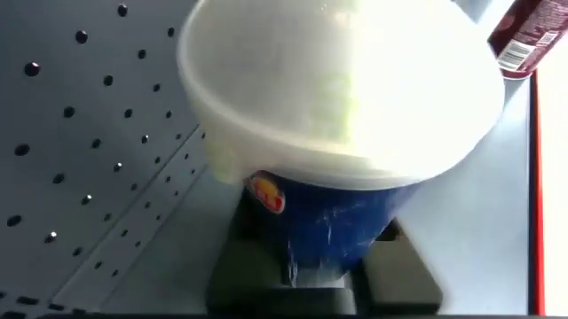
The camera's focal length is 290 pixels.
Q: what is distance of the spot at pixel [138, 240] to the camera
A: 23.2 cm.
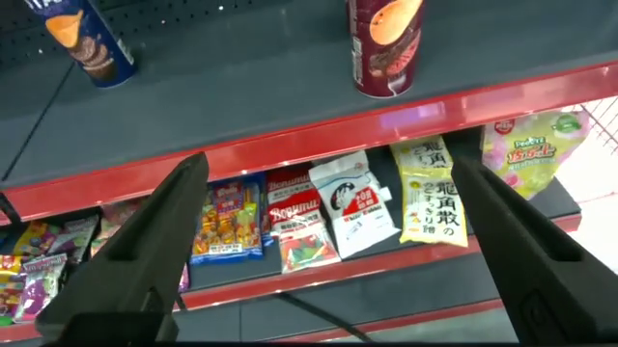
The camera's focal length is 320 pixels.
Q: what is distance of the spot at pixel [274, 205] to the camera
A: 72.6 cm.
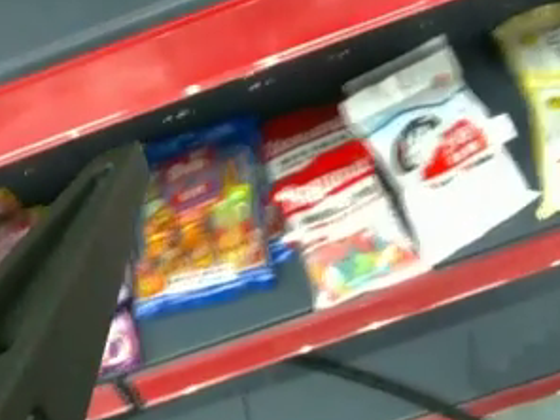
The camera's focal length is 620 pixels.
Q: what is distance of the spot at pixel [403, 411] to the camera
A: 97.8 cm.
